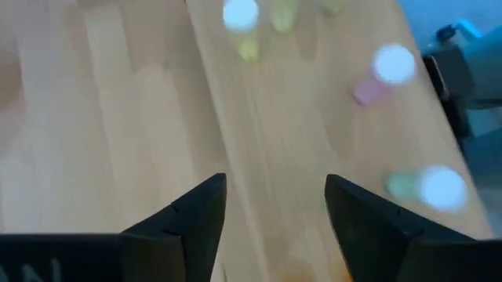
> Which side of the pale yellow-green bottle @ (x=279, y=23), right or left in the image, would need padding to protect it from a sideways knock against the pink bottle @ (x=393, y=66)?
right
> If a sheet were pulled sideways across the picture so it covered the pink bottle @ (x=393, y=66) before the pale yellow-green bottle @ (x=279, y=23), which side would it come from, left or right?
right
